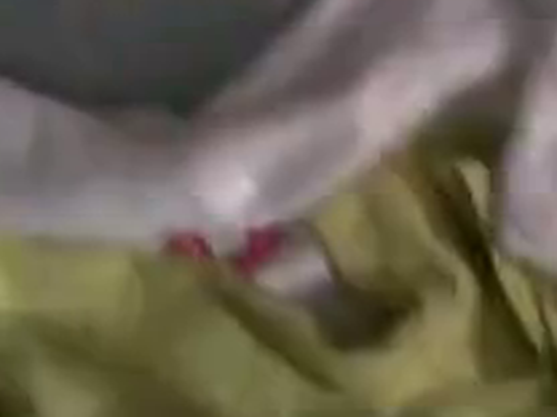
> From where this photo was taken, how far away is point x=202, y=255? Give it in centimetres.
34.2
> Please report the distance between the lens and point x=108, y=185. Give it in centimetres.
33.9
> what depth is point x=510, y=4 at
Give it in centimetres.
31.4
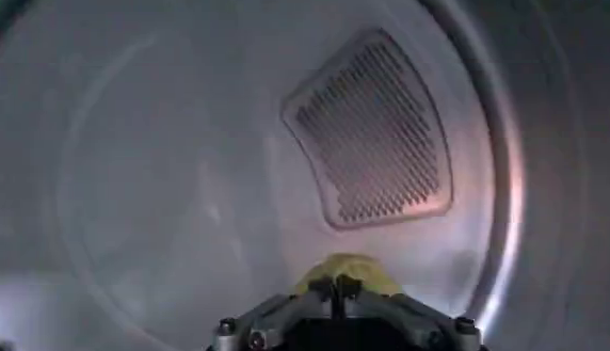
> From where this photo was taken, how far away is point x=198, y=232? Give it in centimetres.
41.8
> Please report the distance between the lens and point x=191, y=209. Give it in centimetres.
41.6
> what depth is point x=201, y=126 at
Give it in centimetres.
40.2
